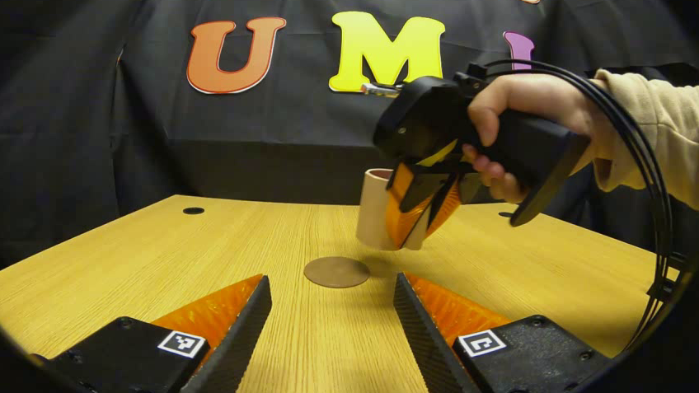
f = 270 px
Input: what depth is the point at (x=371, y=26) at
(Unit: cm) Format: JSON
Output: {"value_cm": 58.7}
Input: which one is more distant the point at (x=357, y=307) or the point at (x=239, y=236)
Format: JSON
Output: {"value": "point at (x=239, y=236)"}
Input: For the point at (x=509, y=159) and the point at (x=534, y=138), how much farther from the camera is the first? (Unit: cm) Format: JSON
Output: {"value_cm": 2.4}
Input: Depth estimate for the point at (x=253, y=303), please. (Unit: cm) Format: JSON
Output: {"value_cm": 11.6}
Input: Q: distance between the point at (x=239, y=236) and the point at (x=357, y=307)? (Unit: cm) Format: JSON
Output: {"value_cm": 25.8}
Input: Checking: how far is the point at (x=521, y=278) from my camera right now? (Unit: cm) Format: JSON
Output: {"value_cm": 30.1}
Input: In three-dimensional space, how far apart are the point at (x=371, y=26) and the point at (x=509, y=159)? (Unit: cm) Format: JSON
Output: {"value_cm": 66.0}
